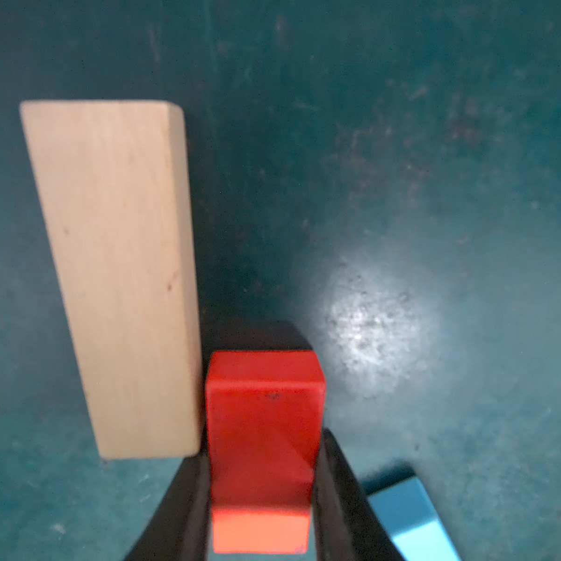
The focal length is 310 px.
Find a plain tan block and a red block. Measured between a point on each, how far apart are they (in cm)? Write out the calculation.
Plain tan block: pixel (118, 276), depth ≈ 6.0 cm
Red block: pixel (265, 427), depth ≈ 7.5 cm
Gap in the image plane ≈ 4.4 cm
Depth gap = 7.5 − 6.0 = 1.5 cm
Total distance = √(gap in the image plane² + depth gap²) = √(4.4² + 1.5²) = 4.6 cm
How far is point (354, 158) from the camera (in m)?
0.067
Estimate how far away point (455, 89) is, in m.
0.064
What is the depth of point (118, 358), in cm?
6.6
